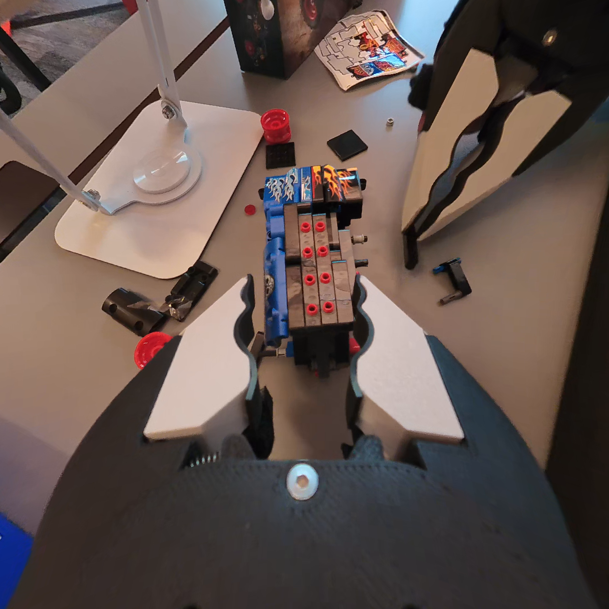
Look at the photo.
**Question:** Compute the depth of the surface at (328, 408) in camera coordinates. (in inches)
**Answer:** 7.5 inches.

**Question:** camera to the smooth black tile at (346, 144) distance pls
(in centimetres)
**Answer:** 27.6 centimetres.

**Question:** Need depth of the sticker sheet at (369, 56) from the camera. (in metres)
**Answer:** 0.323 metres.

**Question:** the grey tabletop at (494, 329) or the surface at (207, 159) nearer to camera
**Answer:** The grey tabletop at (494, 329).

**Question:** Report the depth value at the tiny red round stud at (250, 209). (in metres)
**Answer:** 0.256 metres.

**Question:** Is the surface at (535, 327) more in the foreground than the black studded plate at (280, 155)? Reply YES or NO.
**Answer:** YES.

